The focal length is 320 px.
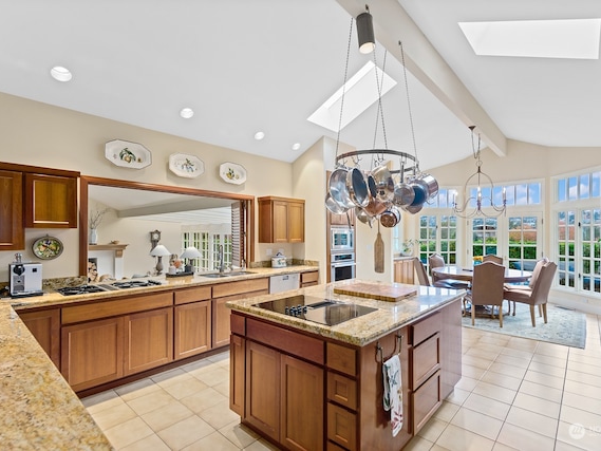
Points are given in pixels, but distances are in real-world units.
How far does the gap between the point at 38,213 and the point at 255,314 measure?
216cm

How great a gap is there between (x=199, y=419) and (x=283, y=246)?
9.73ft

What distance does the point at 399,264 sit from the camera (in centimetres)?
713

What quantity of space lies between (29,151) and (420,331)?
3.59 metres

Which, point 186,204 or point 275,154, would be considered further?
point 275,154

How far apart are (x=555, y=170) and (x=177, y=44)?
21.5 feet

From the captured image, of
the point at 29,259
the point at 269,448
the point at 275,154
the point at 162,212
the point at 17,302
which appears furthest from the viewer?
the point at 275,154

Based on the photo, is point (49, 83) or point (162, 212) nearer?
point (49, 83)

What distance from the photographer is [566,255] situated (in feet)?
18.6

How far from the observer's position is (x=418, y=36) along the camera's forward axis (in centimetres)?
288

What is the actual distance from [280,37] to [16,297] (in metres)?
3.14

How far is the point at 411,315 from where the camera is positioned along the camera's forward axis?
198 centimetres

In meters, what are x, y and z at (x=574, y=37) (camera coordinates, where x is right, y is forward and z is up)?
(2.31, 2.64, 1.59)

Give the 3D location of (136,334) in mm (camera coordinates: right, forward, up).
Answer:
(-1521, 3089, -1014)

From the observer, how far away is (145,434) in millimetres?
2338

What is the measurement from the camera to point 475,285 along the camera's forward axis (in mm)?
4443

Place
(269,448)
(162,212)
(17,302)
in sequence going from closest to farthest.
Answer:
(269,448)
(17,302)
(162,212)

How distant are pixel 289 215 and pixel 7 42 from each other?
11.1 ft

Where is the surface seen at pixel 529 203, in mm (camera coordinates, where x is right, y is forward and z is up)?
(4578, 6273, 444)

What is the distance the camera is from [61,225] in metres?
2.96

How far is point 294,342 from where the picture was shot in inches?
75.1

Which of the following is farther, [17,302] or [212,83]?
[212,83]

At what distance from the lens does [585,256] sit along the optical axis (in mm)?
5349
